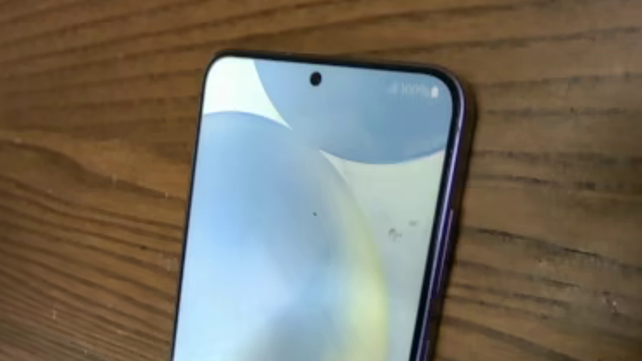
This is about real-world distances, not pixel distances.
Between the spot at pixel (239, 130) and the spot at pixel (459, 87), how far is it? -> Around 2.4 inches
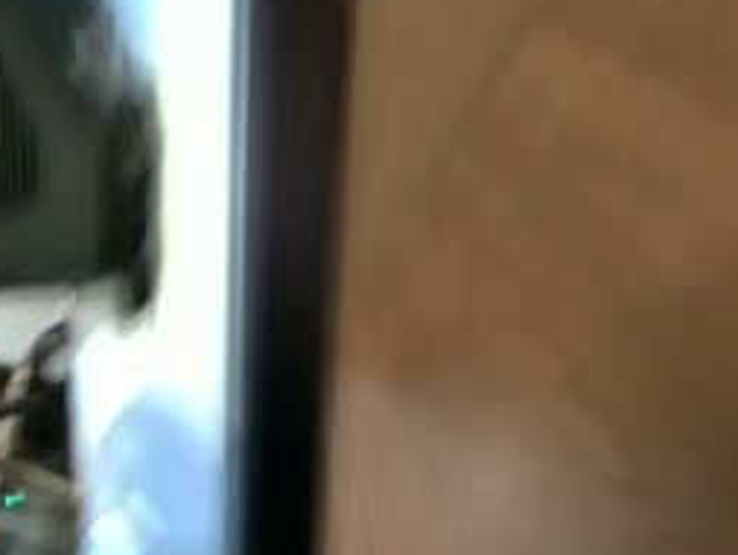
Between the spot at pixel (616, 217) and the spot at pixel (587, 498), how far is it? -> Around 7.1 inches
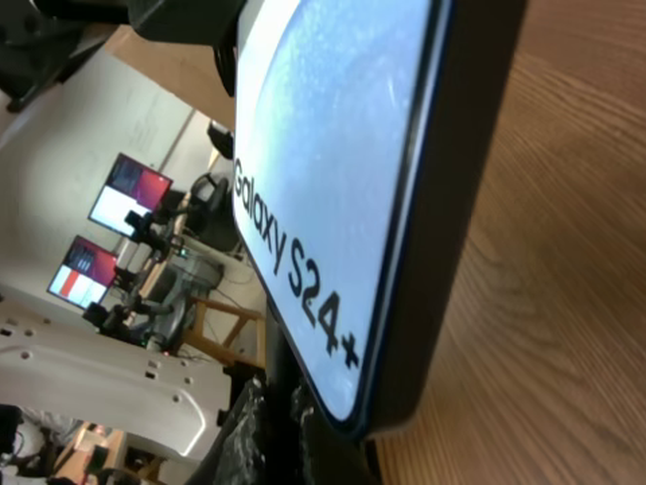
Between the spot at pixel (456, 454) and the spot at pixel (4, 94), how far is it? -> Around 15.1 inches
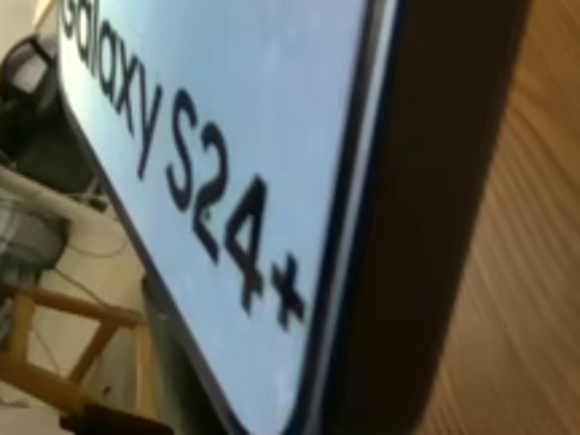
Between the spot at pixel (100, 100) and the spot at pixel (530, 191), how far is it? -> Around 15.8 inches
